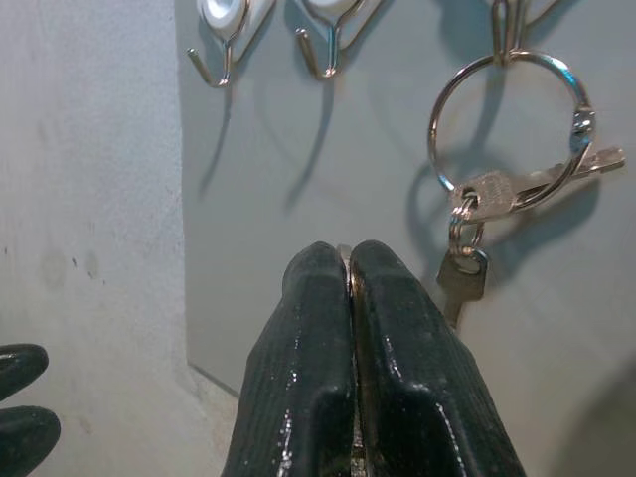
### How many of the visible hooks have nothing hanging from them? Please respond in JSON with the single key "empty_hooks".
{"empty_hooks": 2}

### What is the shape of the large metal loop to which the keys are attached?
Circular

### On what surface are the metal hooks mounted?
A flat grey board

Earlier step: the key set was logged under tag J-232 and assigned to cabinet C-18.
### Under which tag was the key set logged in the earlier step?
J-232

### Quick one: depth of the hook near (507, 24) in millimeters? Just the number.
114

